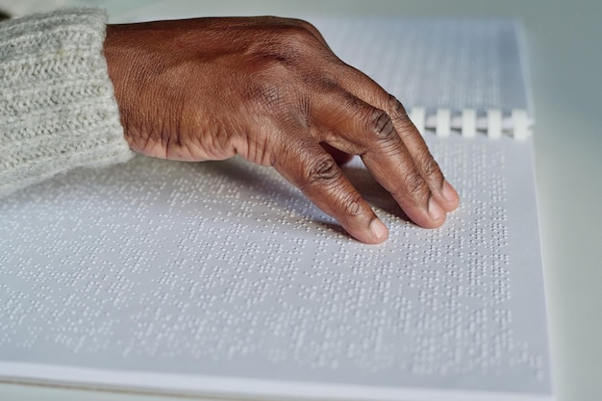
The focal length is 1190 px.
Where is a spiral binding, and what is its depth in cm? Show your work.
Location: (473, 122)
Edges: (410, 118), (532, 125)
Span in the image = √((532 - 410)² + (125 - 118)²) = 122 px
Physical span ≈ 7.0 cm
Distance = focal length × physical span / span in the image = 1190 × 7.0 / 122 = 68.3 cm
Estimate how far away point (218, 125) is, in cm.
57.6
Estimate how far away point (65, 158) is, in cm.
59.0
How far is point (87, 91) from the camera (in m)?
0.574
